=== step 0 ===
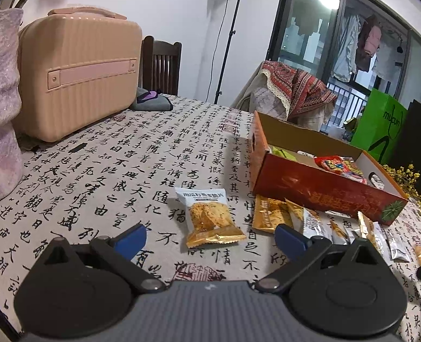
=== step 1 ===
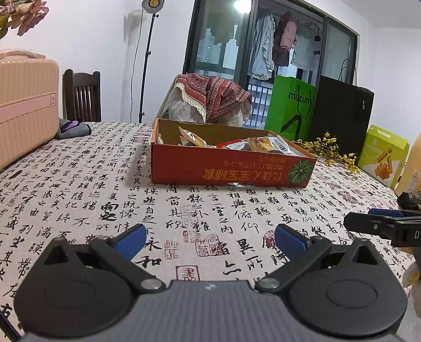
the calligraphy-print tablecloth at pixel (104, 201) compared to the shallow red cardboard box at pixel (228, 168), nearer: calligraphy-print tablecloth
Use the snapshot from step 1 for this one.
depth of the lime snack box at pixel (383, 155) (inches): 22.0
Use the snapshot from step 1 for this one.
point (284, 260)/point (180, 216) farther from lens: point (180, 216)
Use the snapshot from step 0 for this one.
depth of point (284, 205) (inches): 10.0
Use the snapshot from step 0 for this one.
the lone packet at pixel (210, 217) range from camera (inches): 7.8
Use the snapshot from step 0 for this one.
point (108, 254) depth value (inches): 3.0
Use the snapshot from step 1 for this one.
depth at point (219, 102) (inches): 47.8
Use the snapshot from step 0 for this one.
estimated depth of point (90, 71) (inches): 11.7
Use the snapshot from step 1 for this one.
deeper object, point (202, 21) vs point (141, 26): point (202, 21)
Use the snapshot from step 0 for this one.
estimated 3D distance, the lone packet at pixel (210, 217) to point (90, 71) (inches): 13.4
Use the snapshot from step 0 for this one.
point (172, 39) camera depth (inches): 37.8
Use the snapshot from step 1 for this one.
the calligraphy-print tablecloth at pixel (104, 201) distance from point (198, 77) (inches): 48.6
